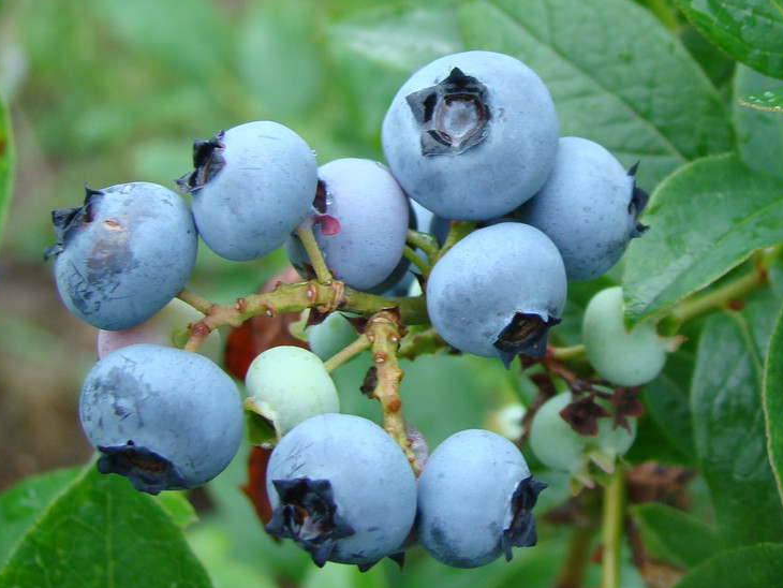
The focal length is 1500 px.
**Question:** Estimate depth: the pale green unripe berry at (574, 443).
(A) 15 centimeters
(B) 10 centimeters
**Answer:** A

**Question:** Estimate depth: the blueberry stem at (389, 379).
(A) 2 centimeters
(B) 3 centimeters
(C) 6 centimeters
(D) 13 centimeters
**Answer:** D

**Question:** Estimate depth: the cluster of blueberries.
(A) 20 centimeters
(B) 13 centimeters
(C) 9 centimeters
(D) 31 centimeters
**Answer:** B

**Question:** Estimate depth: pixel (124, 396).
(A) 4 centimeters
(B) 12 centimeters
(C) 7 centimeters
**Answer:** B

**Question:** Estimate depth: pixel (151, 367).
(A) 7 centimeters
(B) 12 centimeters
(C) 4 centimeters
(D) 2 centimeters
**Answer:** B

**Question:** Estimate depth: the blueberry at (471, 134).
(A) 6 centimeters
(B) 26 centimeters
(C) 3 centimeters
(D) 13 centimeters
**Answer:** D

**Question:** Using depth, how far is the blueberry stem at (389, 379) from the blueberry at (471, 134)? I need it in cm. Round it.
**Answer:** 2 centimeters

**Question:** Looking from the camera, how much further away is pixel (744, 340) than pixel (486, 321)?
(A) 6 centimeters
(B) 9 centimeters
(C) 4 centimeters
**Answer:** C

